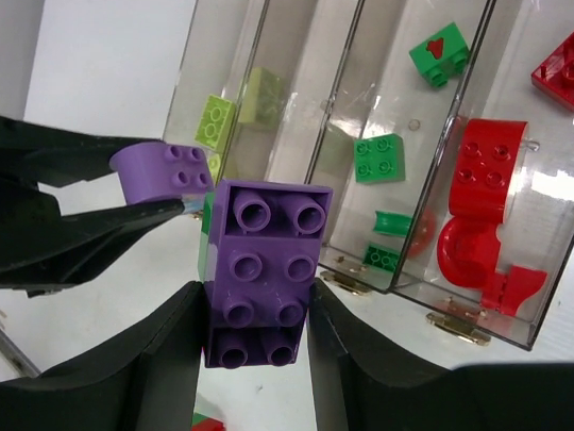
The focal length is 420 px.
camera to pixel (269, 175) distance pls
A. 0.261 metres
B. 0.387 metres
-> B
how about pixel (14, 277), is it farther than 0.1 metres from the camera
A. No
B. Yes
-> B
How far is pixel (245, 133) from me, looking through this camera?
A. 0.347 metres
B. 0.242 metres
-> A
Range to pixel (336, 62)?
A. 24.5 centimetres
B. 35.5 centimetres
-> B
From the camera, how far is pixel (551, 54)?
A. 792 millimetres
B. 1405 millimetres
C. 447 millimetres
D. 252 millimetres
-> D
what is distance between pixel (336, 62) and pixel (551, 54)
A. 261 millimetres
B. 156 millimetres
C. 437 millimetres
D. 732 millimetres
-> B
